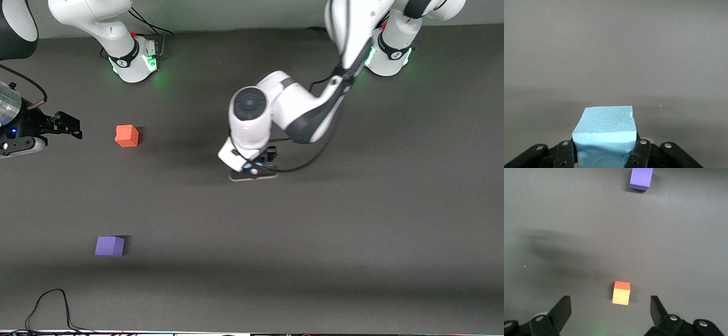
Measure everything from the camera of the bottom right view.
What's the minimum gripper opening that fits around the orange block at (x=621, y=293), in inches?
I'd put it at 2.4 in.
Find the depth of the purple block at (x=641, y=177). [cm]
40.4 cm from the camera.
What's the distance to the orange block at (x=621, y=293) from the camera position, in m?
That's 0.495 m.
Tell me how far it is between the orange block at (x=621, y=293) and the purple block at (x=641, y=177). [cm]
Roughly 38.9 cm in a straight line.
